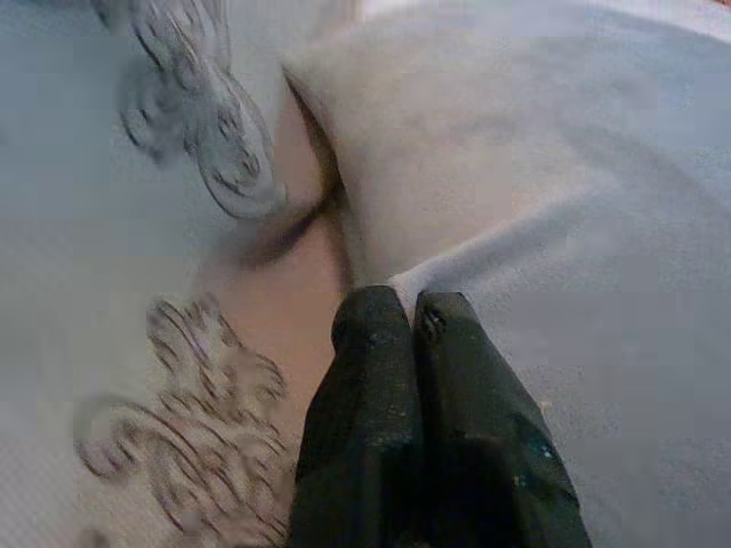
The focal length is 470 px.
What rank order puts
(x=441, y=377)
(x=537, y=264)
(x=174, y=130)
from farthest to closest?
(x=174, y=130)
(x=537, y=264)
(x=441, y=377)

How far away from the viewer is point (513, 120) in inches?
6.69

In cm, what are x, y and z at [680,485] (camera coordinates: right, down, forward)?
(5.9, 4.0, 9.0)

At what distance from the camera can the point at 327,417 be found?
0.207 ft

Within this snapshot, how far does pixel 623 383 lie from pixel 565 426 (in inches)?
0.69

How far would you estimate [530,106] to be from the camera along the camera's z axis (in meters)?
0.174

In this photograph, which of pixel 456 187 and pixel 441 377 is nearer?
pixel 441 377

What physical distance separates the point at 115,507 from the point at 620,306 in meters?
0.121

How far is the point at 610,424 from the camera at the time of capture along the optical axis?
97 millimetres

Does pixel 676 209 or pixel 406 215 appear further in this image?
pixel 406 215

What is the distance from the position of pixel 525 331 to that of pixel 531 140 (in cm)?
7.9

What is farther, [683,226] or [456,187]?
[456,187]

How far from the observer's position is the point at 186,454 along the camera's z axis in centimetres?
11.0

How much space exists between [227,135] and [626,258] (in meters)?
0.134

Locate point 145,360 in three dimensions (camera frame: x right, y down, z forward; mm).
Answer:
(-56, 20, 115)

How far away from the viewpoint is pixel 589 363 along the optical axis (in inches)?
4.09

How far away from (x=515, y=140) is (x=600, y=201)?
0.042 m

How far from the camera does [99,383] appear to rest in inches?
4.09

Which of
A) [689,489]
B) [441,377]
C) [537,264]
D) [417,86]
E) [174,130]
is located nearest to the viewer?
[441,377]

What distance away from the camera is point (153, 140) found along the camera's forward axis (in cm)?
13.4

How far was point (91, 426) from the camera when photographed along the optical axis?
0.099m

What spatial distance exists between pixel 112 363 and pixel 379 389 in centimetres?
7.5

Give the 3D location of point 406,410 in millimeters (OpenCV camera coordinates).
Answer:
(5, 18, 63)
